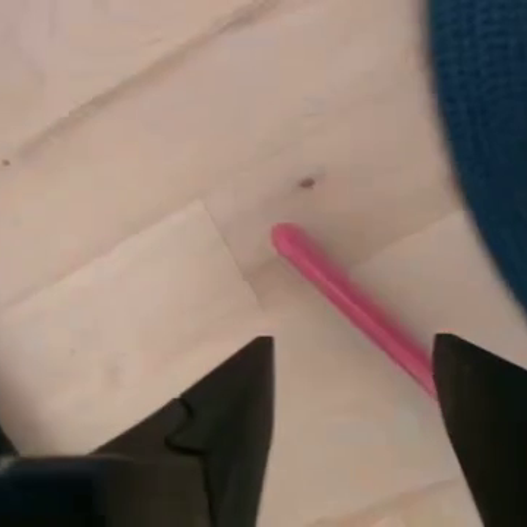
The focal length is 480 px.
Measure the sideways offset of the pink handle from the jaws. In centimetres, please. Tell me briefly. 1.4 centimetres left.
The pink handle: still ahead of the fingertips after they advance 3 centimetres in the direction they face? yes
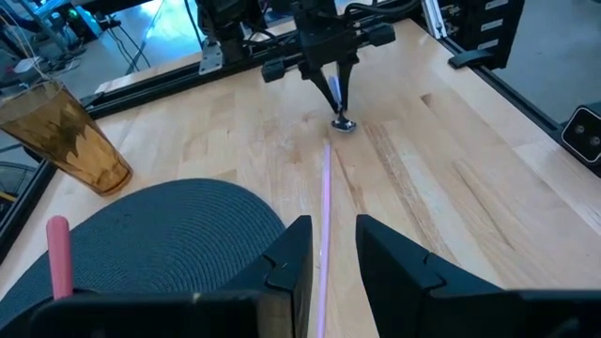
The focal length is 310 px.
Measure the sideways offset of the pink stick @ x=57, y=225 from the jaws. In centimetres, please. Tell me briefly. 23.1 centimetres left.
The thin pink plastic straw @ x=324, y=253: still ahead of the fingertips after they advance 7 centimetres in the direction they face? yes
